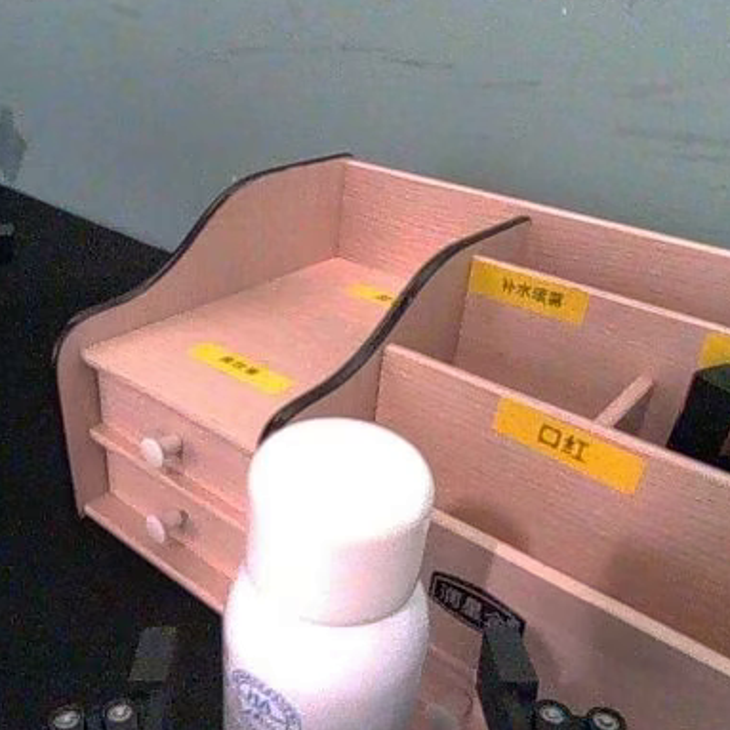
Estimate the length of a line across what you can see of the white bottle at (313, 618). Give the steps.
Physical size ≈ 4.1 cm
Opposite edges: (225, 616), (427, 622)
Apparent size = √((427 - 225)² + (622 - 616)²) = 202 px
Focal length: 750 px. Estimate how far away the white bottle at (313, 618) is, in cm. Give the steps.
Depth = focal length × physical size / apparent size = 750 × 4.1 / 202 = 15.2 cm
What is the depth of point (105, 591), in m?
0.310
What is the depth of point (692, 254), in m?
0.300
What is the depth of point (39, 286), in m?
0.577
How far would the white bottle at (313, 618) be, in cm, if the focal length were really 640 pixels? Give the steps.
Depth = focal length × physical size / apparent size = 640 × 4.1 / 202 = 13.0 cm
